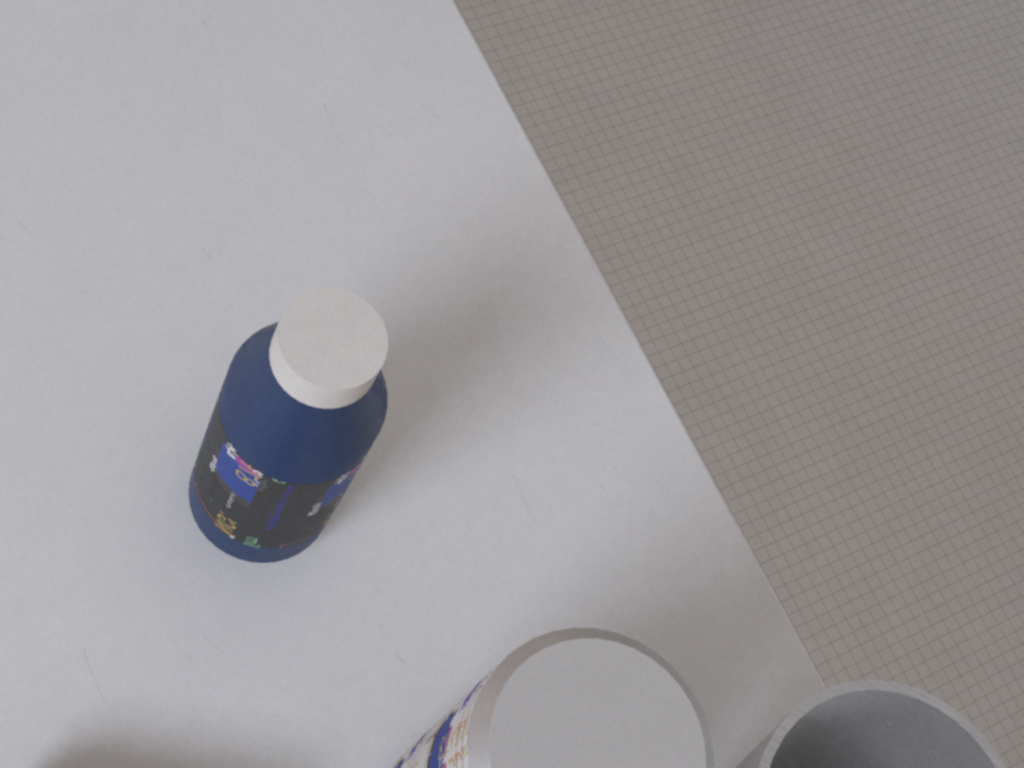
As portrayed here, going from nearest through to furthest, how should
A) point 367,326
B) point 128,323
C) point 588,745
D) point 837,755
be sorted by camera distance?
point 588,745, point 367,326, point 837,755, point 128,323

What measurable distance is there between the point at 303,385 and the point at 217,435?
0.058 metres

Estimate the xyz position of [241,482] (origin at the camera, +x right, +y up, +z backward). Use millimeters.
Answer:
(-79, -29, -524)

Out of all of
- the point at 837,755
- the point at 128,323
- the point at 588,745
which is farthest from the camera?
the point at 128,323

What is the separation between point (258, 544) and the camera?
560mm

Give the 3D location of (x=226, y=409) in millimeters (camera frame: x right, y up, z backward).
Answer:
(-80, -7, -506)

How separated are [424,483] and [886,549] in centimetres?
104.0

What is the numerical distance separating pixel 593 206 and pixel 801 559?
1.206 feet

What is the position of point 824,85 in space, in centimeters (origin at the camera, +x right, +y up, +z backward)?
(30.7, 29.3, -176.7)

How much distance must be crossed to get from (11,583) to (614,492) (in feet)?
0.668

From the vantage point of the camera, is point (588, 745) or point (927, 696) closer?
point (588, 745)

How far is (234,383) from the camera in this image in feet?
1.648

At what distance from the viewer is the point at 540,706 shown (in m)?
0.455

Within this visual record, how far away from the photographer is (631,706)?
46.2 centimetres

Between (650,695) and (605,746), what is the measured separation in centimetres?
1.9

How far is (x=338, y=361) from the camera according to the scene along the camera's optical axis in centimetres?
47.7

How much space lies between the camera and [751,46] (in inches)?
69.30

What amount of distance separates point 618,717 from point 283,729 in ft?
0.461

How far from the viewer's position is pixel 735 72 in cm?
174.2

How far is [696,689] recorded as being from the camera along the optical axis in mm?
602

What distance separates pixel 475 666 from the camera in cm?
58.4

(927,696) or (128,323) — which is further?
(128,323)

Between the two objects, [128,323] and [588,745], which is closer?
[588,745]
